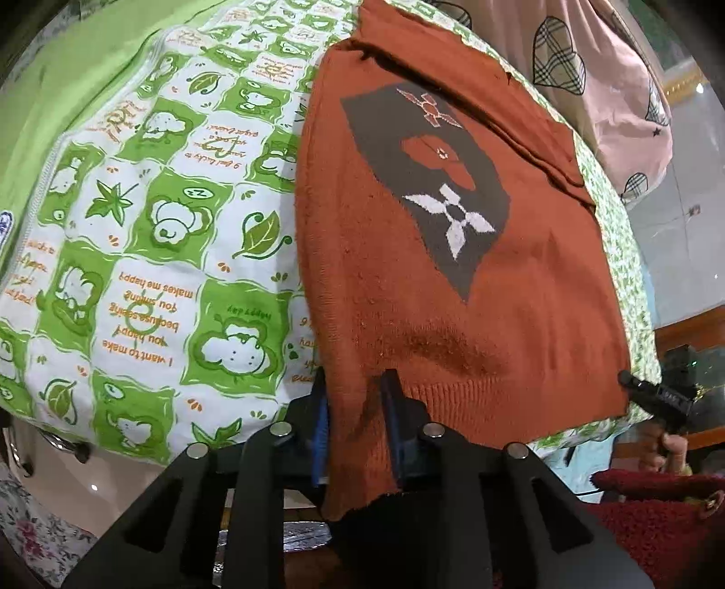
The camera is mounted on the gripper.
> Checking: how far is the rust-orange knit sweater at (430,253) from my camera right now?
15.6 centimeters.
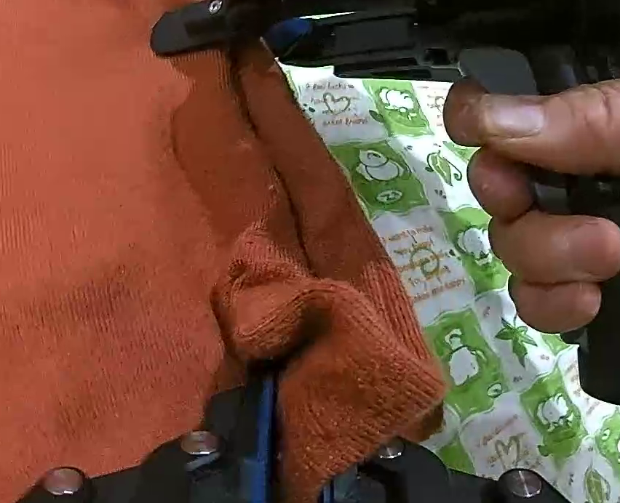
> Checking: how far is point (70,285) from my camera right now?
11.2 centimeters.
